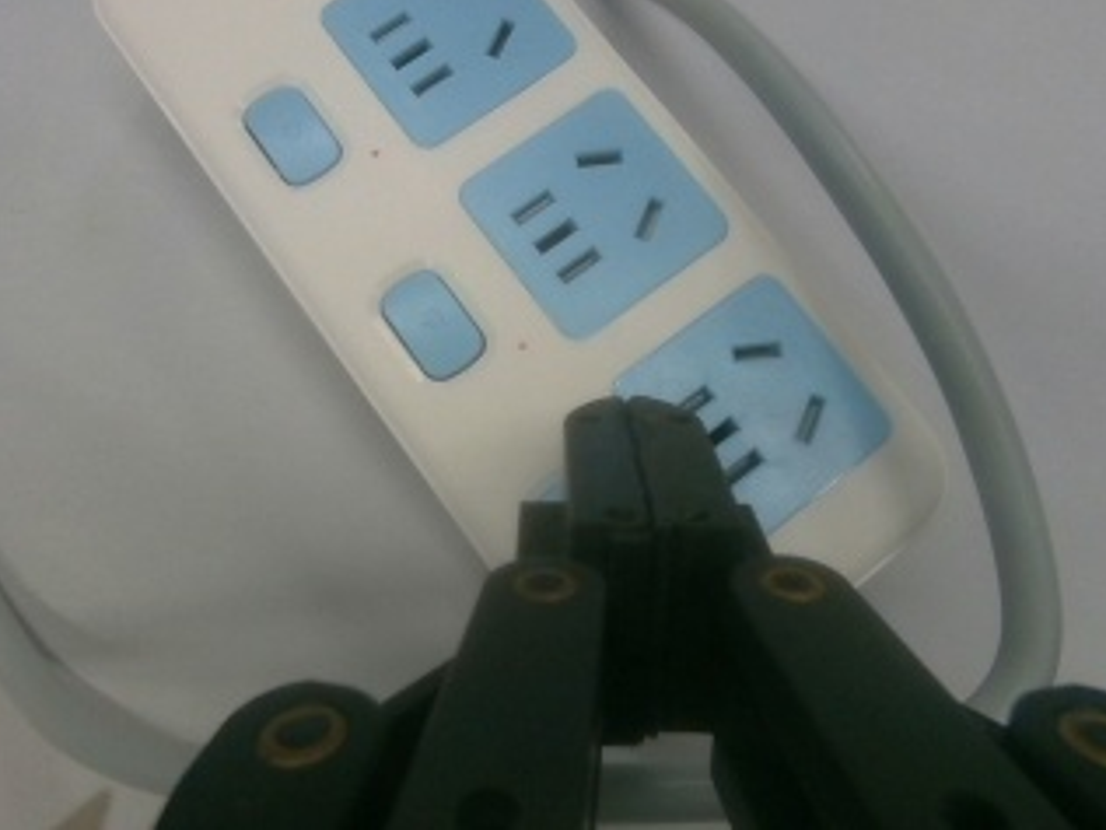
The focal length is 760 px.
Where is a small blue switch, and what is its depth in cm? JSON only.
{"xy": [421, 313], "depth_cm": 12.4}
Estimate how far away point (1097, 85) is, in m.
0.167
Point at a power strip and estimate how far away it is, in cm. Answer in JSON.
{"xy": [530, 264], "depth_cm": 12.6}
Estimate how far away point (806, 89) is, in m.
0.163
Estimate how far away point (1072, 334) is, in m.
0.157
